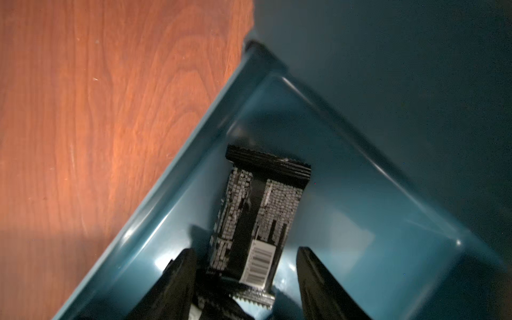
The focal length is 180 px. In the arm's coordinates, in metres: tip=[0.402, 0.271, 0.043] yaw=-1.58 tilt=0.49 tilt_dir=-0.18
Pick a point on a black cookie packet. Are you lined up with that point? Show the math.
Black cookie packet: at (260, 211)
Where the gripper would land: (248, 249)
Offset right in the picture ≈ 0.007 m
Offset up in the picture ≈ 0.022 m
Picture right, in the arm's axes = (cos(yaw), sin(yaw)) = (cos(-1.58), sin(-1.58)) = (-0.009, -1.000)
Picture up, in the arm's axes = (-sin(yaw), cos(yaw)) = (1.000, -0.009)
Move = offset right * picture right + offset up * picture up = 0.007 * (-0.009, -1.000) + 0.022 * (1.000, -0.009) = (0.022, -0.007) m
Target = tip + move = (0.402, 0.271) + (0.022, -0.007) = (0.424, 0.264) m
Distance to move = sqrt(0.022^2 + (-0.007)^2) = 0.023 m
Lined up (within 0.02 m)? 0.023 >= 0.02, so no
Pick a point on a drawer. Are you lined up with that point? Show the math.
Drawer: at (346, 194)
Where the gripper would land: (248, 249)
Offset right in the picture ≈ 0.070 m
Offset up in the picture ≈ 0.028 m
Picture right, in the arm's axes = (cos(yaw), sin(yaw)) = (cos(-1.58), sin(-1.58)) = (-0.009, -1.000)
Picture up, in the arm's axes = (-sin(yaw), cos(yaw)) = (1.000, -0.009)
Move = offset right * picture right + offset up * picture up = 0.070 * (-0.009, -1.000) + 0.028 * (1.000, -0.009) = (0.027, -0.070) m
Target = tip + move = (0.402, 0.271) + (0.027, -0.070) = (0.429, 0.201) m
Distance to move = sqrt(0.027^2 + (-0.070)^2) = 0.075 m
Lined up (within 0.02 m)? 0.075 >= 0.02, so no
